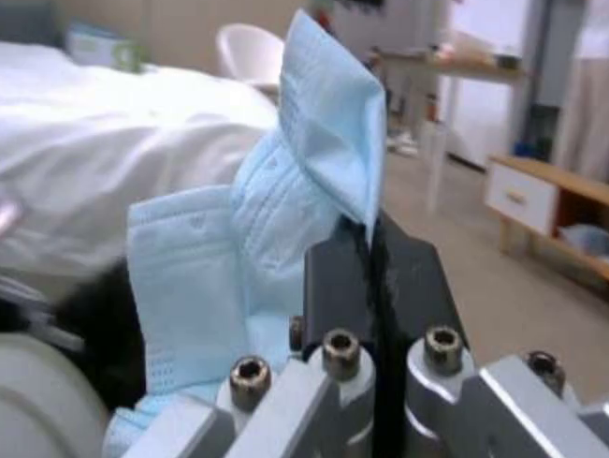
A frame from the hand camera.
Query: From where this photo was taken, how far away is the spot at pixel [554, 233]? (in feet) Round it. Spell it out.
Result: Seven feet
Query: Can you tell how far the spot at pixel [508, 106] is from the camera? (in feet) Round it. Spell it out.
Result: Thirteen feet
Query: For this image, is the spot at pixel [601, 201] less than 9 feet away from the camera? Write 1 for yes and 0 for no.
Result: 1
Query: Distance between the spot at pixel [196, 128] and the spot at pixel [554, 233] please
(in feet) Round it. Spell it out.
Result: Six feet
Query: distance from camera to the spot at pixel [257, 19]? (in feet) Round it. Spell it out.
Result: Twelve feet
